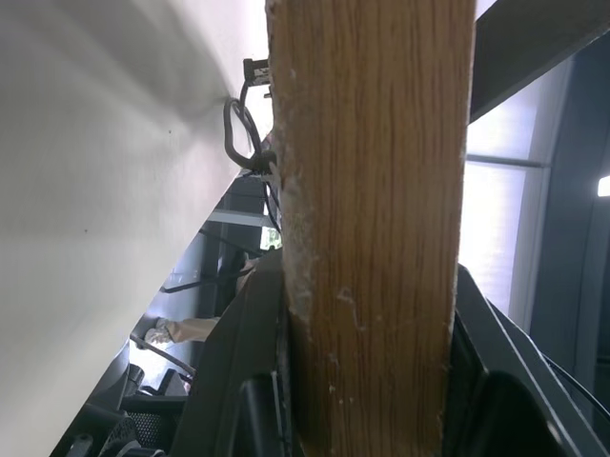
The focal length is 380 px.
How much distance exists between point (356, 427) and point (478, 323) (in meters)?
0.03

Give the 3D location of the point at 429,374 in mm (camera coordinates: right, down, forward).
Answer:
(21, 25, 64)

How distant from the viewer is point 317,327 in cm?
6.3

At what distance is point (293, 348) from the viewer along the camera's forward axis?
6.6 centimetres

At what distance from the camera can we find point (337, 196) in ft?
0.20

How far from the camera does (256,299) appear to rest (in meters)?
0.07

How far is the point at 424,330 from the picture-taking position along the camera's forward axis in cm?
6.2

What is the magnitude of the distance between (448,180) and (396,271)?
0.02 meters

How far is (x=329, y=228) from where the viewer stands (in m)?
0.06

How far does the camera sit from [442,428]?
0.07m

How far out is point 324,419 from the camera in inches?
2.65

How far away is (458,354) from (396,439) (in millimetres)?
20

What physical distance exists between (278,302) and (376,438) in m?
0.03

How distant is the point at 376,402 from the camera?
2.59 inches

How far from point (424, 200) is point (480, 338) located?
2.5 centimetres

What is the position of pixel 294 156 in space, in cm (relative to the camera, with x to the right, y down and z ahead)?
(-0.2, -1.2, 6.1)

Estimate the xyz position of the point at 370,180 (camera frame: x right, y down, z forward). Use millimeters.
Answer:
(10, -8, 60)
